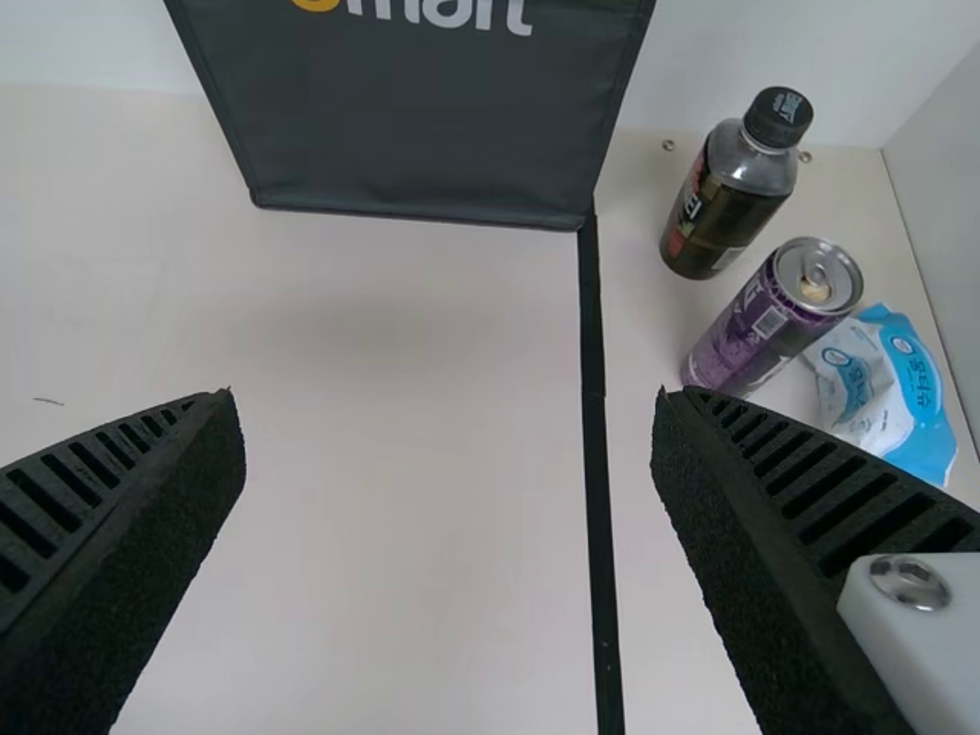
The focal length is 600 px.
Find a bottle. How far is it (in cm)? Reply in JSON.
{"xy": [732, 190], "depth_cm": 43.0}
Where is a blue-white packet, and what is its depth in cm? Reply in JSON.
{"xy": [890, 389], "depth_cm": 41.5}
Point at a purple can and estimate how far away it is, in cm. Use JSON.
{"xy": [764, 322], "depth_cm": 37.0}
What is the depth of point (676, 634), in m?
0.405
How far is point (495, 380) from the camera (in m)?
0.476
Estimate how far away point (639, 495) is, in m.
0.444
